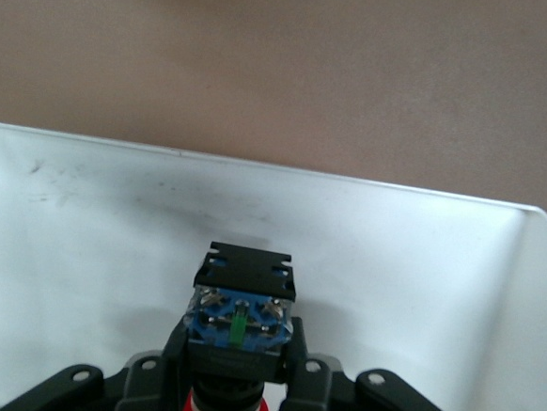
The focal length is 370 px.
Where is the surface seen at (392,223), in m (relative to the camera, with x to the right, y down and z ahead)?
(0.077, 0.012, 0.237)

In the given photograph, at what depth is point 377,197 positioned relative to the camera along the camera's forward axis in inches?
9.26

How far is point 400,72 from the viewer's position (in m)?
0.23

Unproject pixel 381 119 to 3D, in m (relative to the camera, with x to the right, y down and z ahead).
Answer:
(0.071, -0.057, 0.242)

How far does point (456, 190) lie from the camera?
252mm

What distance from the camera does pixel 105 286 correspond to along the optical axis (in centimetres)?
24.8

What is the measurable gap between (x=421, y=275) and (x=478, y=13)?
0.548ft

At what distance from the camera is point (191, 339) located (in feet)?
0.45

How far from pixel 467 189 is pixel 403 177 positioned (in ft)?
0.15

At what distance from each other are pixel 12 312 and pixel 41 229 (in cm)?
6.7

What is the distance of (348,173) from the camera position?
25.4 centimetres

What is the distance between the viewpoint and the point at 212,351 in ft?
0.43

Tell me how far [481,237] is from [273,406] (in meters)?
0.17

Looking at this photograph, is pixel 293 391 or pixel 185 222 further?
pixel 185 222

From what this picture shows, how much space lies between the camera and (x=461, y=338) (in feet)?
0.80

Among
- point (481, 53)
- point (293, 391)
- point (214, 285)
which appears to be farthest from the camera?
point (481, 53)

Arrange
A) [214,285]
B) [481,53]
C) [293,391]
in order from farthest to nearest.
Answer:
[481,53] → [214,285] → [293,391]

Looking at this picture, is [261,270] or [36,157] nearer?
[261,270]

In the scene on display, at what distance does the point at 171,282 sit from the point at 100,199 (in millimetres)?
73

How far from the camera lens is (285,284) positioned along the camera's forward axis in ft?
0.51

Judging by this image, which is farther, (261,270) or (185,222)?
(185,222)

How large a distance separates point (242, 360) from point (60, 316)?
185 millimetres

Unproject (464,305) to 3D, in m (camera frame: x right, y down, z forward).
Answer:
(0.126, 0.066, 0.241)
